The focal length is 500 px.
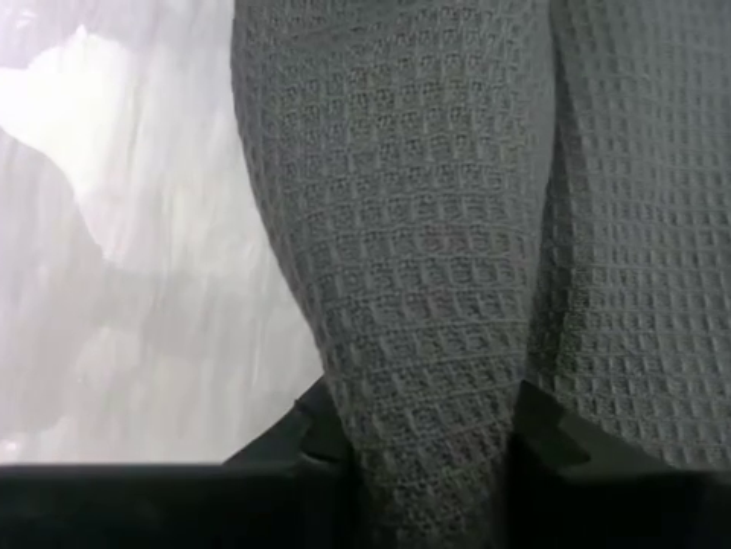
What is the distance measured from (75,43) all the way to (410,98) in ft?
0.388

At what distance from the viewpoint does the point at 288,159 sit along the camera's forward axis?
0.081 metres

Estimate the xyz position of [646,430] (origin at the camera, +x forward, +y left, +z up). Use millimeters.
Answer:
(104, -60, -34)

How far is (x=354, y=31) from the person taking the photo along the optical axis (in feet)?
0.282

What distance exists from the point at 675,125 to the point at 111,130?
0.486ft

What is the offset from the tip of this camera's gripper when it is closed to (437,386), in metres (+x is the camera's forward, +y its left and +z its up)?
(-0.039, 0.001, 0.003)

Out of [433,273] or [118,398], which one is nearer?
[433,273]

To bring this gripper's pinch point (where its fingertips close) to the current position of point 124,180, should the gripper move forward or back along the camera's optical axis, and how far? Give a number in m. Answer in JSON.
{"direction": "forward", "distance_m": 0.027}

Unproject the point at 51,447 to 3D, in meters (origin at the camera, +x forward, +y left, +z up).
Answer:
(0.129, 0.083, -0.046)

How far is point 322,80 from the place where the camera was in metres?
0.084

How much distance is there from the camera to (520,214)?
8.1 cm

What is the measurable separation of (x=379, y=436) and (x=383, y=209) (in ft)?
0.111

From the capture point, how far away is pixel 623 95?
119 millimetres

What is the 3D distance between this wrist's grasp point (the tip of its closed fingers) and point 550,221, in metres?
0.046

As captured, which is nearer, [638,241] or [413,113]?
[413,113]

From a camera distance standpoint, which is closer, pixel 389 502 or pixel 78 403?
pixel 389 502

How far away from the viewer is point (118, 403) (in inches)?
5.00

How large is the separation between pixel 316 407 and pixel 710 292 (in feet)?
0.309

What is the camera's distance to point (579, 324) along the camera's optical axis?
0.110 m

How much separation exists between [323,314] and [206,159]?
0.260 ft

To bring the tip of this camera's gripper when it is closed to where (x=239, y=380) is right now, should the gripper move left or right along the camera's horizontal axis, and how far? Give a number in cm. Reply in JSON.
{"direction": "left", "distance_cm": 4.2}

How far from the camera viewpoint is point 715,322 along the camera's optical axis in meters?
0.108

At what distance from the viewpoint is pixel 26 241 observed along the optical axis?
13.7cm

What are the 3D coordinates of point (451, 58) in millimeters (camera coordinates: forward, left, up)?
(83, -15, 37)
